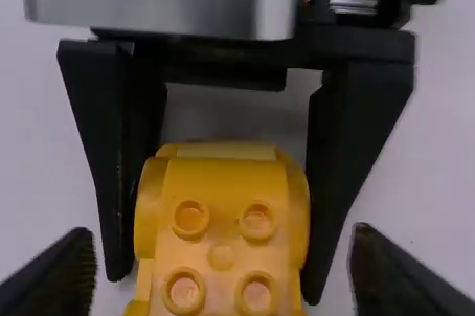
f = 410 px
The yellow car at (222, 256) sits 0.002 m from the gripper's fingertips.
